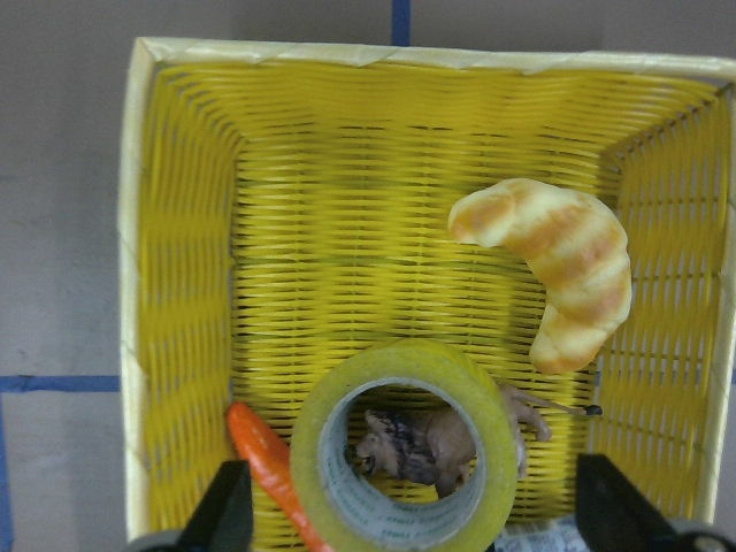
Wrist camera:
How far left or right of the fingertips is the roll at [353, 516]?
My estimate is 21 mm to the left.

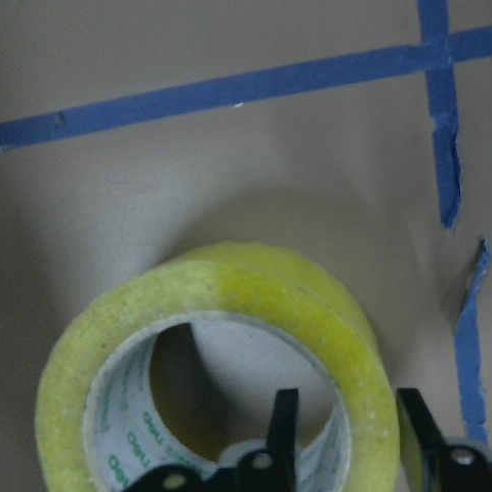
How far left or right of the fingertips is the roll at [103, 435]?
My estimate is 77 mm to the left.

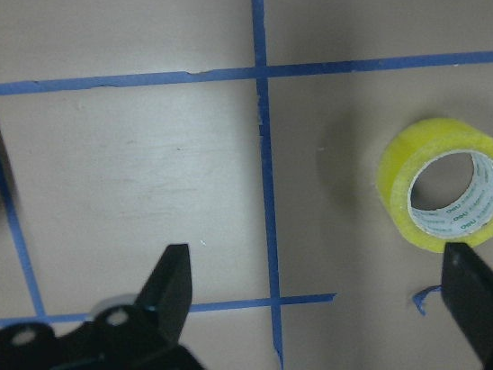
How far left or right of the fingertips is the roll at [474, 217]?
My estimate is 153 mm to the right.

